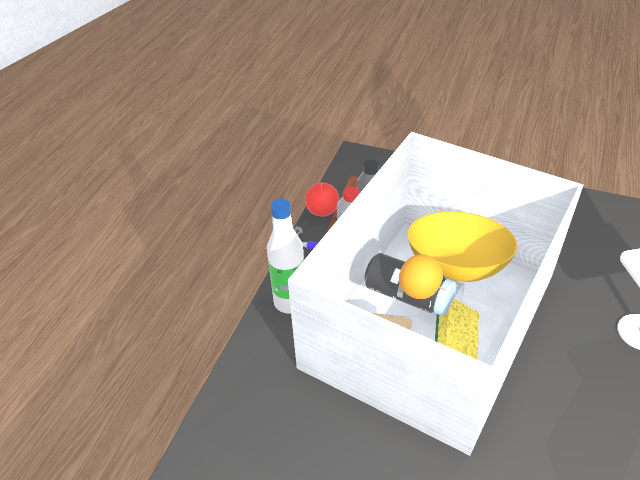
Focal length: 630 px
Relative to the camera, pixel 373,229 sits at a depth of 110.3 cm.
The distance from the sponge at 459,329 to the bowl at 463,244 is 17.7 cm.
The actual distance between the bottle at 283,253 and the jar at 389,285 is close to 17.6 cm.
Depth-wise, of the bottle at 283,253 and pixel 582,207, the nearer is the bottle at 283,253.
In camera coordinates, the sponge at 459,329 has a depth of 98.3 cm.
